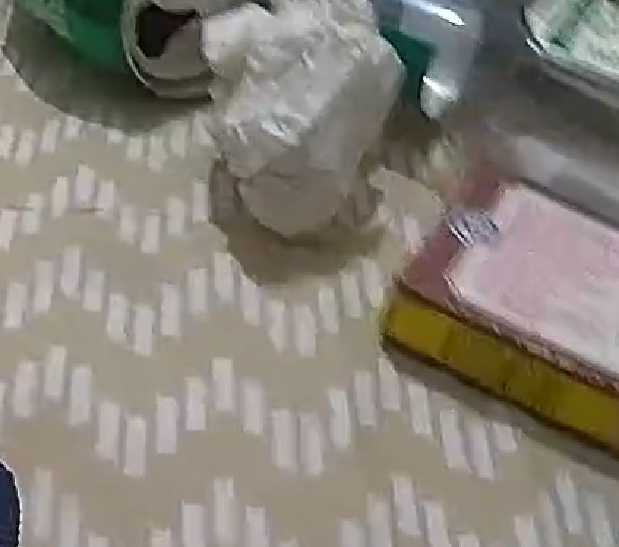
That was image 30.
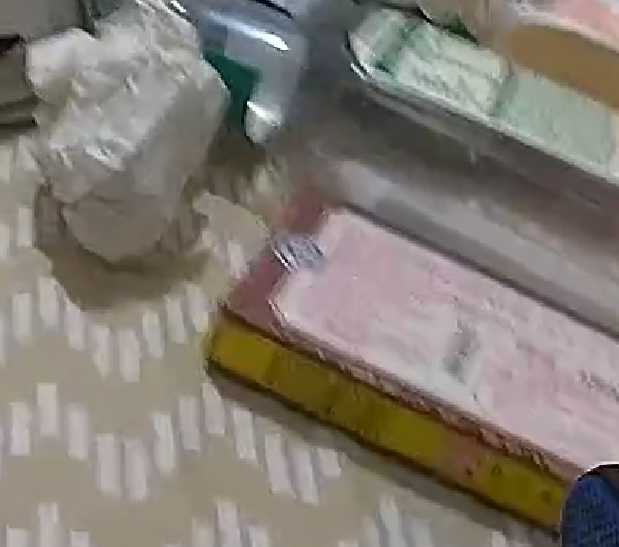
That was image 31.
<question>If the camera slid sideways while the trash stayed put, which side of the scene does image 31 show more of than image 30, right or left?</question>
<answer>right</answer>
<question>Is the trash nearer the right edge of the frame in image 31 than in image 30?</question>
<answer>no</answer>
